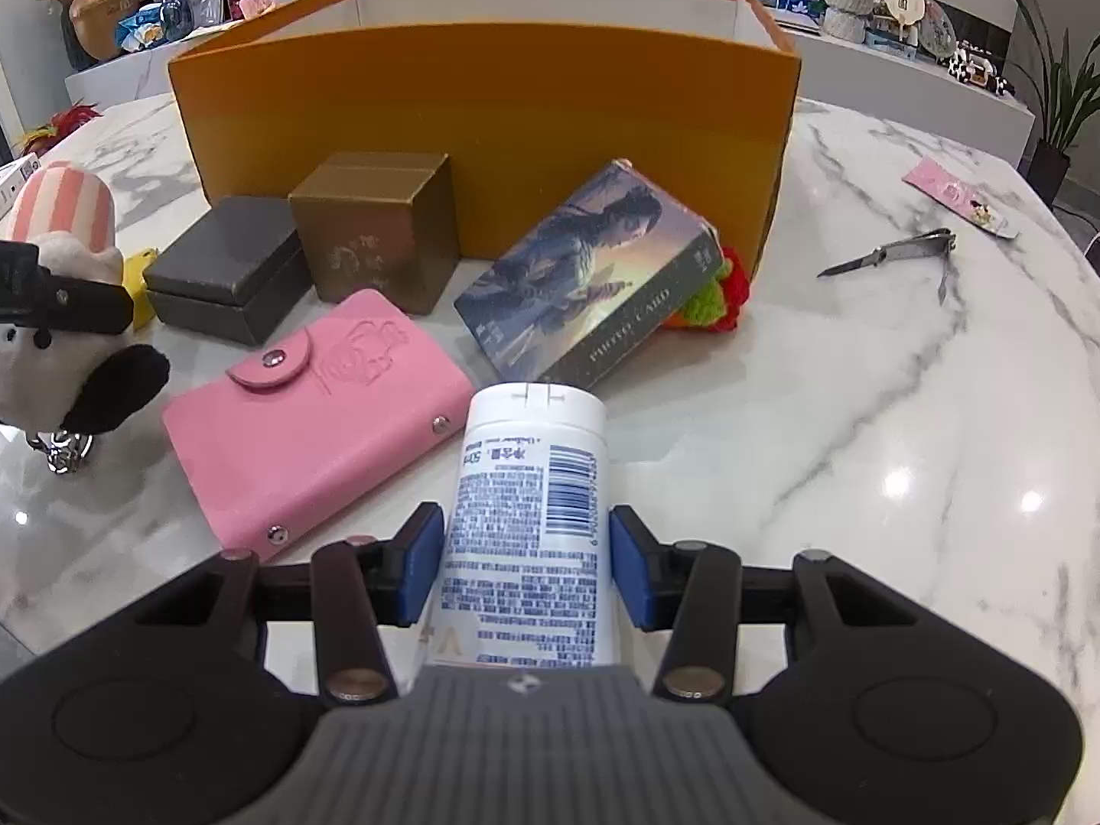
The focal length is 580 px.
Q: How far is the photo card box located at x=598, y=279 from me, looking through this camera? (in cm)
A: 19.0cm or so.
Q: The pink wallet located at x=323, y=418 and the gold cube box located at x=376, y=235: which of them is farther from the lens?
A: It's the gold cube box.
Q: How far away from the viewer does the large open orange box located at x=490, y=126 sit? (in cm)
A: Roughly 21.5cm.
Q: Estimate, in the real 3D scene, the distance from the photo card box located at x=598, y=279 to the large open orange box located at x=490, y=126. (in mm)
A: Just about 82mm.
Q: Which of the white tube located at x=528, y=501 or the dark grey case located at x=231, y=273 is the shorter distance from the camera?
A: Pretty sure it's the white tube.
